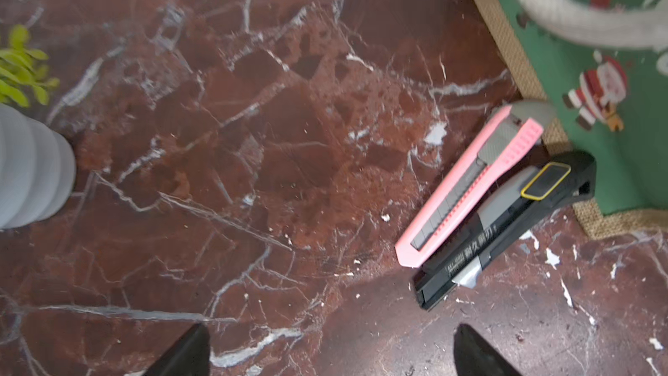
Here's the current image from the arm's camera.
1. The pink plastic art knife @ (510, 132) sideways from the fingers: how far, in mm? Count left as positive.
-134
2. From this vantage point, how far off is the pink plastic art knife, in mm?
215
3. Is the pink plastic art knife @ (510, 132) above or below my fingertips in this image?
above
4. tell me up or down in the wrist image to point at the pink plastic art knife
up
